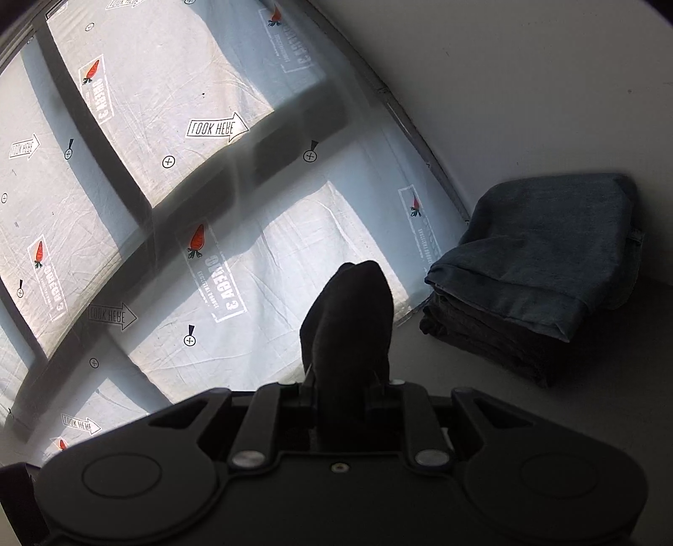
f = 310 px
How far does the camera sit from point [533, 75] (centimeters)? Just the number.
27.5
Who's closer to the camera, point [485, 98] or point [299, 269]?
point [485, 98]
Depth estimate for point [496, 48], please. [centimeters] Just the number.
28.9
Point [150, 109] is how far from the camera (centimeters)? Just the number.
50.1
